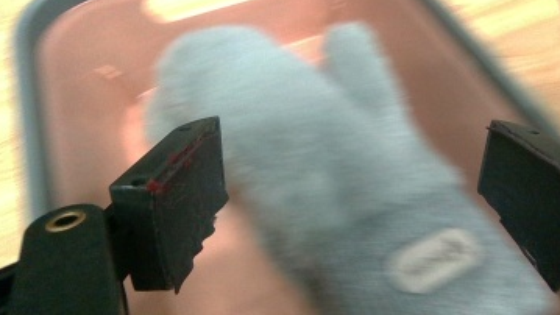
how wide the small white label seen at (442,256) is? About 1.7 cm.
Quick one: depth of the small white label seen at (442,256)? I'd estimate 13.1 cm.
